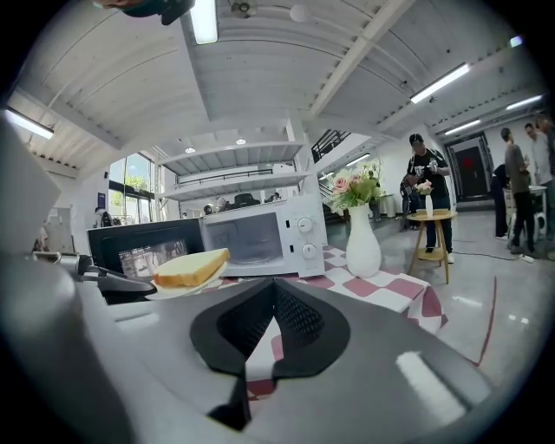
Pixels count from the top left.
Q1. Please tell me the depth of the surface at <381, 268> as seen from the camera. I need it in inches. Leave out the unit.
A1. 12.7

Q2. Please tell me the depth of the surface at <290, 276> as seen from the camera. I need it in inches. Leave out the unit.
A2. 16.1

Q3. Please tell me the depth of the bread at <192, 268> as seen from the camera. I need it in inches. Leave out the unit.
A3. 7.9

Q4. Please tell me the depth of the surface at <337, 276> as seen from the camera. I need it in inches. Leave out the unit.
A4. 13.9

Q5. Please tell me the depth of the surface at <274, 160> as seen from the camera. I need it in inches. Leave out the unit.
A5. 79.8

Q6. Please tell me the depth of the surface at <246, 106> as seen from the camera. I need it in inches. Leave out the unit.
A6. 72.2

